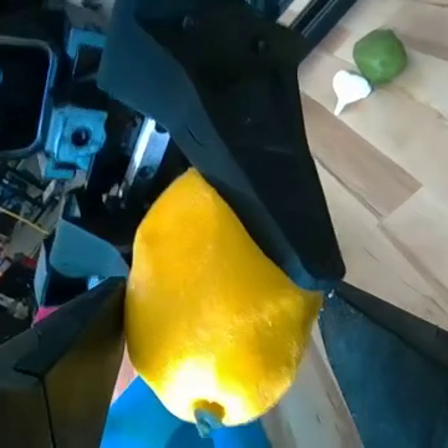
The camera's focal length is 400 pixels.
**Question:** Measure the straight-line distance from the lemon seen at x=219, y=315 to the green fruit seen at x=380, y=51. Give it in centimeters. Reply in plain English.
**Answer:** Straight-line distance, the lemon seen at x=219, y=315 to the green fruit seen at x=380, y=51: 37.1 centimeters.

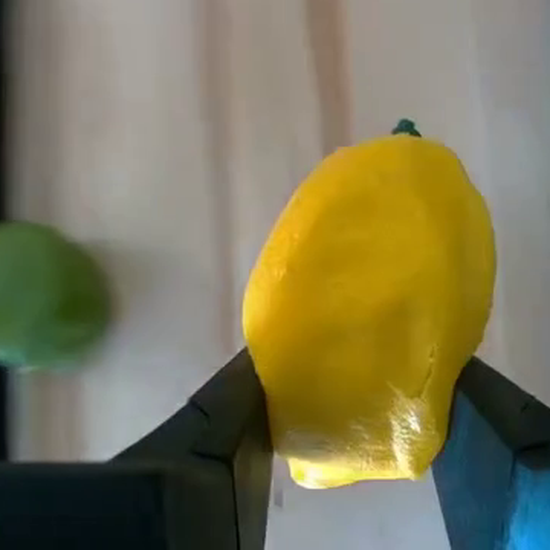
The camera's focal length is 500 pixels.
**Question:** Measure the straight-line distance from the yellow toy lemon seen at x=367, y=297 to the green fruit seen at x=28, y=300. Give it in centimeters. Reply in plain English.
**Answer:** Straight-line distance, the yellow toy lemon seen at x=367, y=297 to the green fruit seen at x=28, y=300: 12.0 centimeters.

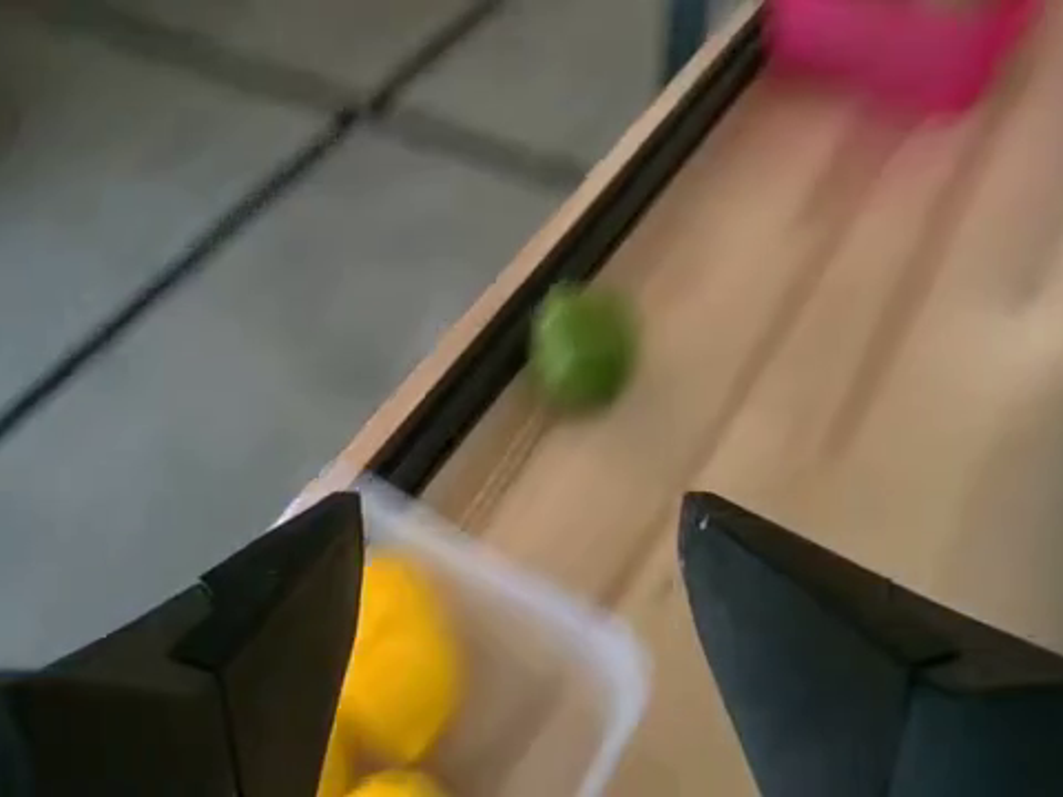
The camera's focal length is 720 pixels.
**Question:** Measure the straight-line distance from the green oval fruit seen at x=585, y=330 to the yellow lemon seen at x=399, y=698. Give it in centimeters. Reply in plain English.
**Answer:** Straight-line distance, the green oval fruit seen at x=585, y=330 to the yellow lemon seen at x=399, y=698: 15.9 centimeters.

